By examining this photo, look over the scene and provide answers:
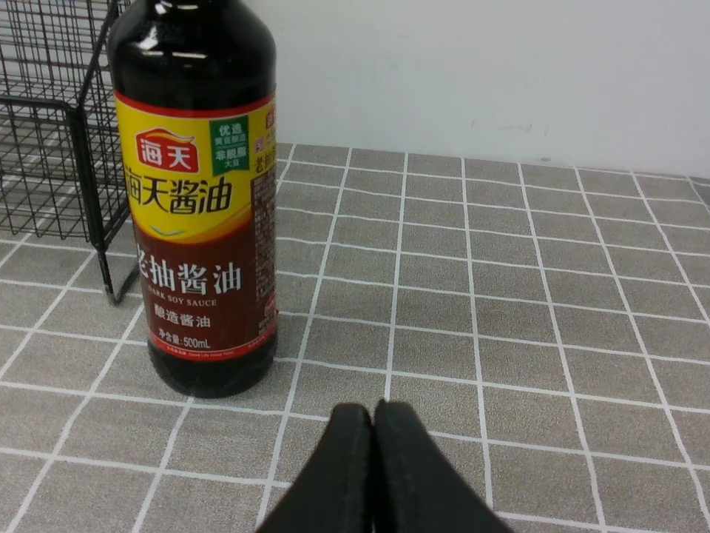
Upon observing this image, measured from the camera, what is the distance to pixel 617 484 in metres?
0.309

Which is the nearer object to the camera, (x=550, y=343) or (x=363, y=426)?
(x=363, y=426)

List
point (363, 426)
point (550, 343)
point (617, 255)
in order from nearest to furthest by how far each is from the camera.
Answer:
point (363, 426) < point (550, 343) < point (617, 255)

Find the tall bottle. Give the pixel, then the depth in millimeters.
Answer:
(198,200), 252 millimeters

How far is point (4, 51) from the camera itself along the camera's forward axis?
564 millimetres

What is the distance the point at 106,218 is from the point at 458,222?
0.246 meters

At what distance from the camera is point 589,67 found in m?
0.555

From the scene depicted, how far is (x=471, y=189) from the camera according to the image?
1.774 feet

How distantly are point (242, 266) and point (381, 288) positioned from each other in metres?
0.155

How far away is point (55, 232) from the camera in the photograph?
1.463 feet

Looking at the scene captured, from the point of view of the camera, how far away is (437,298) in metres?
0.417

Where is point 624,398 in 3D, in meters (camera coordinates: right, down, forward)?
(0.143, 0.070, 0.356)

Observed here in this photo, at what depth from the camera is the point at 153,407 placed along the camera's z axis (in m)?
0.328

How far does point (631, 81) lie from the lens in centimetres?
55.9

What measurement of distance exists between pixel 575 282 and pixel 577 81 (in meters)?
0.205

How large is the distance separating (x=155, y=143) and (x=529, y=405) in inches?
8.91

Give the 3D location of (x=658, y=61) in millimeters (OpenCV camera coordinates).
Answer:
(245, -165, 548)
